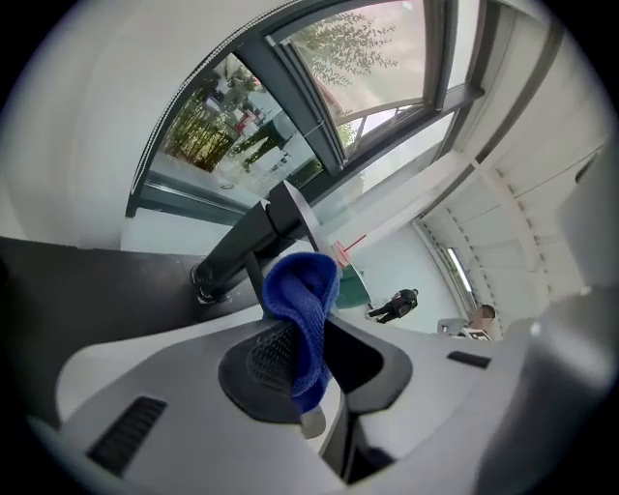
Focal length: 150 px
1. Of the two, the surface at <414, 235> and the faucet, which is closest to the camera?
faucet
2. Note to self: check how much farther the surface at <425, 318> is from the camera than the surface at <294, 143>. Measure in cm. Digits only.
274.5
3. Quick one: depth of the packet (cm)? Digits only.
packet not found
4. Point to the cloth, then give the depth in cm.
<303, 303>, 8.9 cm
